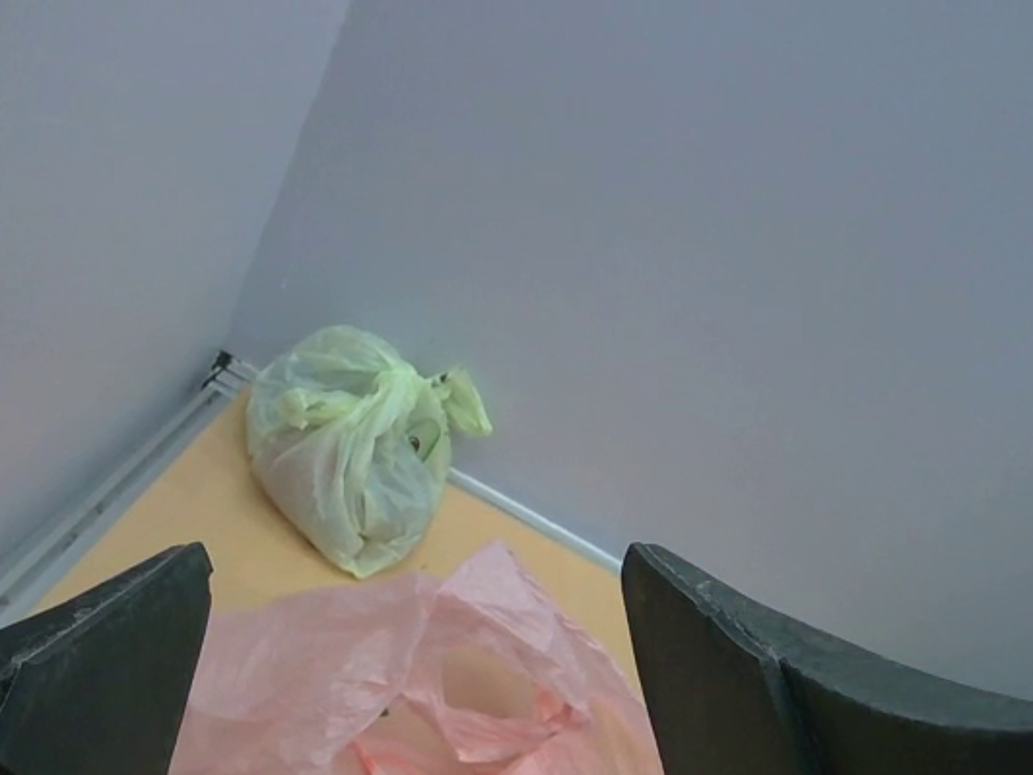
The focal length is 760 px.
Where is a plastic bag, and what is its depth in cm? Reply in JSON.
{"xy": [348, 428], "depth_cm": 67.3}
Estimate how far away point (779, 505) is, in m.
0.86
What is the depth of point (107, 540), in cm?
58.1
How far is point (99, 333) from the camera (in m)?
0.54
